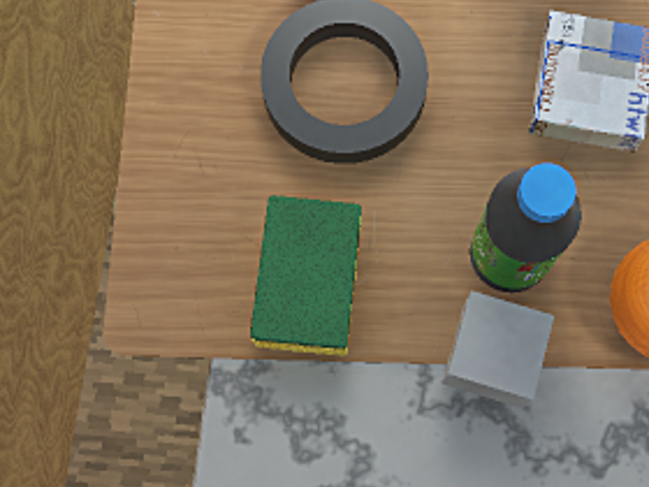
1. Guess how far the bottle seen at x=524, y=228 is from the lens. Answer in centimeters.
60.6
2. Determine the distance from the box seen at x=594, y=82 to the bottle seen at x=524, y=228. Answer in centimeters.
17.4
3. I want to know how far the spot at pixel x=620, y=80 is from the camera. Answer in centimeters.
72.8
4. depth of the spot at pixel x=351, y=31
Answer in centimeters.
76.1
